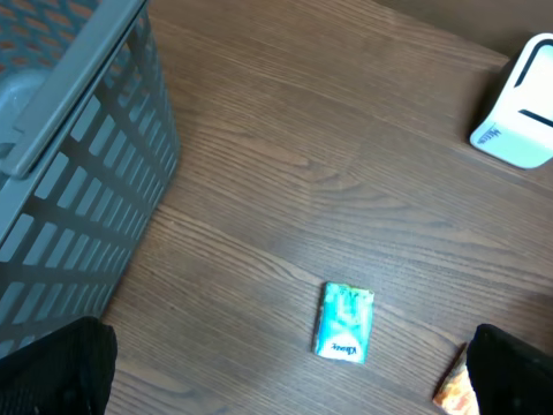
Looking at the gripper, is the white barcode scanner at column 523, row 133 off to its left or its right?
right
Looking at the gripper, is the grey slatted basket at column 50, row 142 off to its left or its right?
left
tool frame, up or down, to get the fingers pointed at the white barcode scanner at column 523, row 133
down
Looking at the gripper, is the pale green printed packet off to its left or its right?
right
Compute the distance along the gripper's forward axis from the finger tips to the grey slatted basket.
approximately 0.087 meters
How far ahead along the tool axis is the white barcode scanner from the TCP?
approximately 0.336 meters
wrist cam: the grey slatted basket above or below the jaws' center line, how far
0.027 meters up
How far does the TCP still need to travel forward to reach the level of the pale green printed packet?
approximately 0.229 meters
